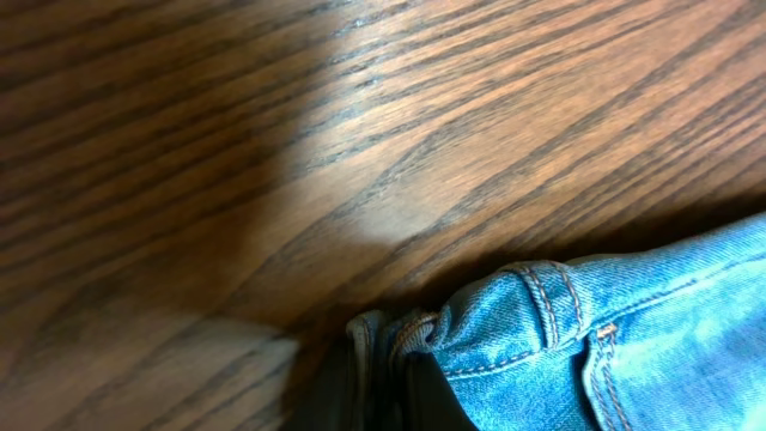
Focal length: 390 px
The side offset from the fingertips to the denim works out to 0.06 m to the right.
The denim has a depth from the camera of 0.11 m.
